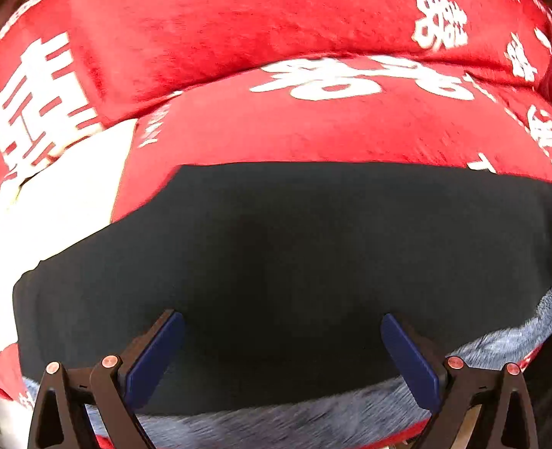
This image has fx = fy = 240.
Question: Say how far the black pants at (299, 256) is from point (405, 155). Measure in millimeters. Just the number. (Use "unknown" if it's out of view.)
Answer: 150

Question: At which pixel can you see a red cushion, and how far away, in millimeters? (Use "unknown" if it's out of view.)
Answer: (317, 127), 225 millimetres

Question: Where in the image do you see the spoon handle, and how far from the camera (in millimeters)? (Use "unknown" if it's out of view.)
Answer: unknown

